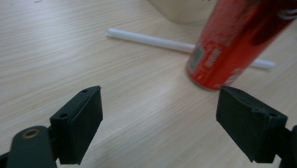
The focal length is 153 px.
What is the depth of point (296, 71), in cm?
22.1
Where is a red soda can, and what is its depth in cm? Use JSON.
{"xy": [228, 45], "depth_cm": 12.9}
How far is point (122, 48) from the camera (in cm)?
19.5
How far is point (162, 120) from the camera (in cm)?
14.5
